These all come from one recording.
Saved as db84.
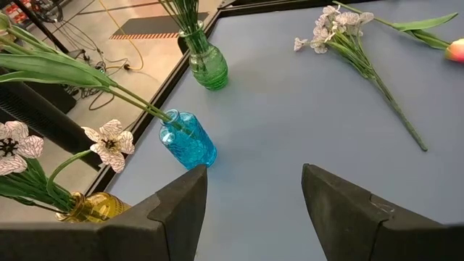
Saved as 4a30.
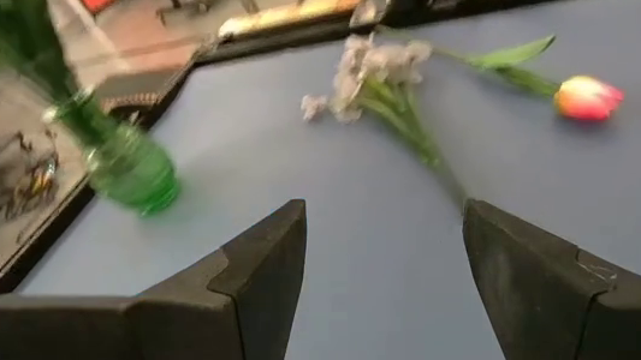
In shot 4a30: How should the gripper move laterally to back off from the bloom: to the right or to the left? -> Left
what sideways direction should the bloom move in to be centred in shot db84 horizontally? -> Right
